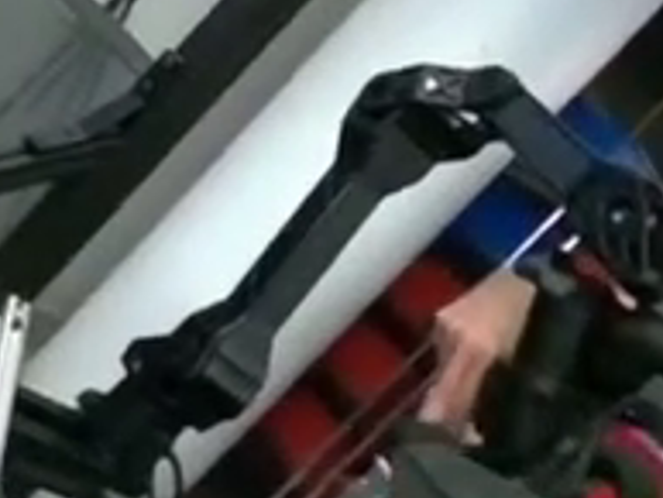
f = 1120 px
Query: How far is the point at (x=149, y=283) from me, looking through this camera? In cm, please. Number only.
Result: 314.8
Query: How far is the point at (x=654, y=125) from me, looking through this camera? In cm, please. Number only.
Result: 490.2
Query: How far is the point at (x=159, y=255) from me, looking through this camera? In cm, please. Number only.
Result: 316.7
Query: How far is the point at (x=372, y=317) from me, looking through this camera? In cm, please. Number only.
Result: 352.2
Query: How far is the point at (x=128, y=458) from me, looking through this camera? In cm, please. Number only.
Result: 89.8
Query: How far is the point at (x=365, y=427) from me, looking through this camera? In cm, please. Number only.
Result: 337.2
